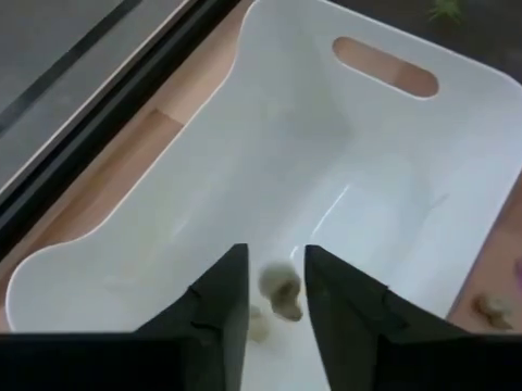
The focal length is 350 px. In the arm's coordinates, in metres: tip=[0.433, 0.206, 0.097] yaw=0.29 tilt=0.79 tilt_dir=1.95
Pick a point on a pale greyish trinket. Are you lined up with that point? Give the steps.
Pale greyish trinket: at (277, 290)
Going straight down, the gripper lands at: (280, 304)
Offset right in the picture ≈ -0.001 m
Offset up in the picture ≈ 0.008 m
Picture right, in the arm's axes = (cos(yaw), sin(yaw)) = (cos(0.29), sin(0.29)) = (0.958, 0.286)
Picture up, in the arm's axes = (-sin(yaw), cos(yaw)) = (-0.286, 0.958)
Move = offset right · picture right + offset up · picture up = -0.001 · (0.958, 0.286) + 0.008 · (-0.286, 0.958) = (-0.003, 0.007) m
New position = tip + move = (0.433, 0.206) + (-0.003, 0.007) = (0.430, 0.213) m
Distance to move = √((-0.003)² + 0.007²) = 0.008 m
Lined up (within 0.02 m)? 0.008 < 0.02, so yes
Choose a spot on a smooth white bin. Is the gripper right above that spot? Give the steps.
Smooth white bin: at (166, 196)
Going straight down, the gripper lands at: (280, 304)
Offset right in the picture ≈ -0.058 m
Offset up in the picture ≈ 0.053 m
Picture right, in the arm's axes = (cos(yaw), sin(yaw)) = (cos(0.29), sin(0.29)) = (0.958, 0.286)
Picture up, in the arm's axes = (-sin(yaw), cos(yaw)) = (-0.286, 0.958)
Move = offset right · picture right + offset up · picture up = -0.058 · (0.958, 0.286) + 0.053 · (-0.286, 0.958) = (-0.071, 0.034) m
New position = tip + move = (0.433, 0.206) + (-0.071, 0.034) = (0.362, 0.240) m
Distance to move = √((-0.071)² + 0.034²) = 0.079 m
Lined up (within 0.02 m)? 0.079 ≥ 0.02, so no
